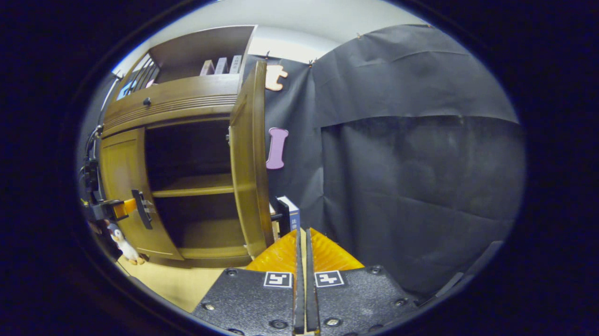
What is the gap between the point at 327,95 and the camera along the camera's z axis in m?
1.08

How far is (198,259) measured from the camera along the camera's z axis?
0.35 m

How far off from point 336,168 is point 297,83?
0.95 meters

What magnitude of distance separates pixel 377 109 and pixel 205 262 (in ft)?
3.62

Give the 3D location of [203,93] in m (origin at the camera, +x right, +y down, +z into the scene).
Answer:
(-0.279, -0.248, 0.323)

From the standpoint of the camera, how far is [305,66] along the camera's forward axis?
4.109ft

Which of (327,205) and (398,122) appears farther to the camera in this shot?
(327,205)

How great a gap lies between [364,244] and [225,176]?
2.910 ft

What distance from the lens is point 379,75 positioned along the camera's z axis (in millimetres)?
601

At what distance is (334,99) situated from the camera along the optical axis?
99.7cm

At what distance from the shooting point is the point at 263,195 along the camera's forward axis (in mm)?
128

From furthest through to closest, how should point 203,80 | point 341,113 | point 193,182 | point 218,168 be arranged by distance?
point 341,113 → point 218,168 → point 193,182 → point 203,80

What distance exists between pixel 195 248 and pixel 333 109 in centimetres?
124.4

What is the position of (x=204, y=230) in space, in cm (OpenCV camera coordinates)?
(-45.6, 33.7, 55.8)

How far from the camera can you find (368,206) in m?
0.77

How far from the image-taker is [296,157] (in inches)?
46.90

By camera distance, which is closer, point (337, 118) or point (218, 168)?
point (218, 168)

